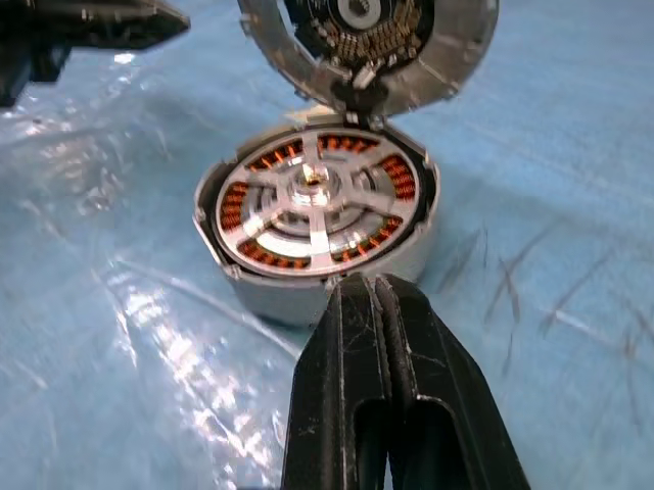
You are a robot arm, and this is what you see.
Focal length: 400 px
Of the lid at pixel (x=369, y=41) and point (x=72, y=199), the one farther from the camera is point (x=72, y=199).
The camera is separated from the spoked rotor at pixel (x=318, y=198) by 15 centimeters.
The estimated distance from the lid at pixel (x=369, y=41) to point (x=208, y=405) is 15 centimeters.
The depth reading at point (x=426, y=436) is 6 centimeters.
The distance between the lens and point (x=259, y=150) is 18 centimeters.
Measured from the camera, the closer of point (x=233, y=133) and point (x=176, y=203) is point (x=176, y=203).
